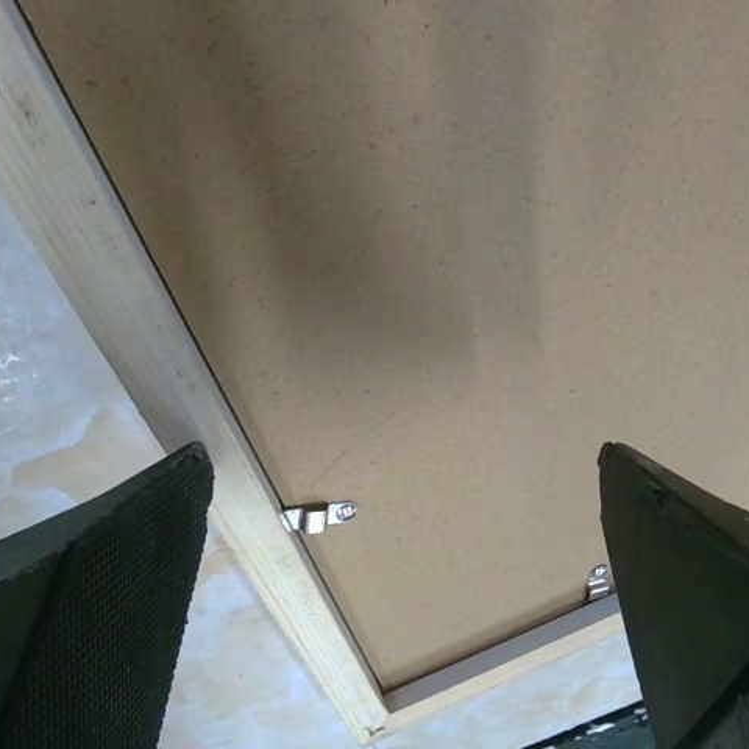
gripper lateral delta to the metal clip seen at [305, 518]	2.9 centimetres to the left.
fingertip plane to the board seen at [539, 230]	5.5 centimetres.
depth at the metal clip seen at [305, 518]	19.6 centimetres.
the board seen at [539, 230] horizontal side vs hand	Right.
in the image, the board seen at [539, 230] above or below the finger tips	Above.
